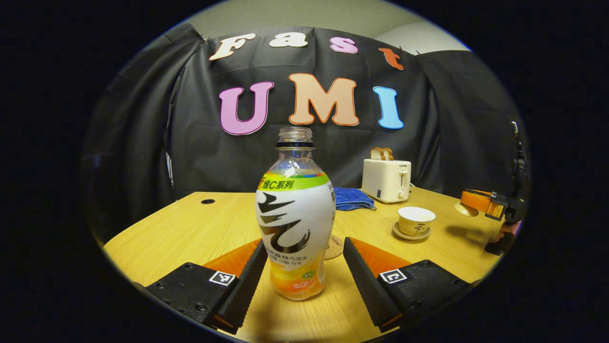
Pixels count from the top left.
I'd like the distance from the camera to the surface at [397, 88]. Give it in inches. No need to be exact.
I'd estimate 28 inches.
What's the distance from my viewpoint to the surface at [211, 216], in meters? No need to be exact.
The camera is 0.38 meters from the surface at [211, 216].
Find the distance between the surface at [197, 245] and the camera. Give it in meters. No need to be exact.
Roughly 0.22 meters.
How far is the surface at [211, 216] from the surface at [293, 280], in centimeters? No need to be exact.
The distance is about 38 centimeters.
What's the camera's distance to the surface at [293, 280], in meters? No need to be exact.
About 0.11 meters.
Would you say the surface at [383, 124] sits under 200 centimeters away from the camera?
yes
